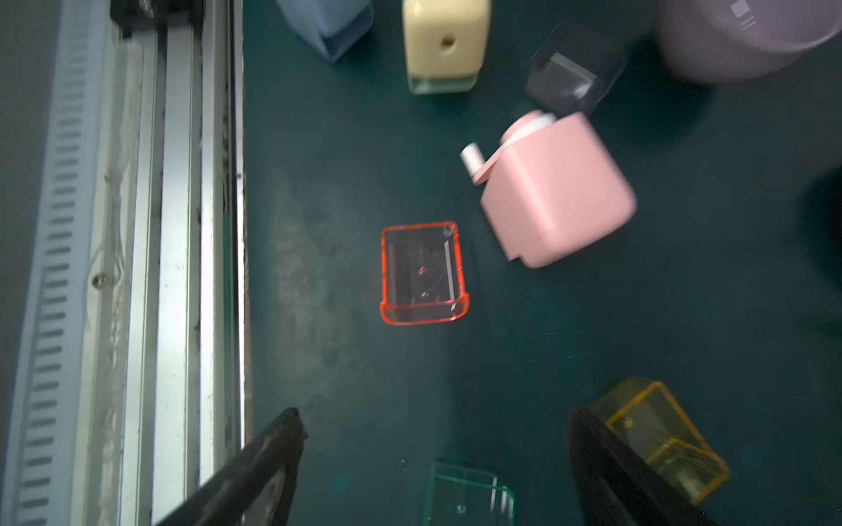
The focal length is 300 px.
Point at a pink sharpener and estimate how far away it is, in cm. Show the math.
Position in the image: (559, 194)
Endpoints: (518, 120), (582, 247)
Size in the image = sqrt((582 - 518)**2 + (247 - 120)**2) = 142 px
True size ~ 8.2 cm
Depth = focal length * true size / size in the image = 300 * 8.2 / 142 = 17.3 cm
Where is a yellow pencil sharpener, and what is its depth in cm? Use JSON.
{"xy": [638, 410], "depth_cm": 21.1}
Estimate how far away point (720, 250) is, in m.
0.24
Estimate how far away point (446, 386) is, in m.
0.21
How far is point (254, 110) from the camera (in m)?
0.25
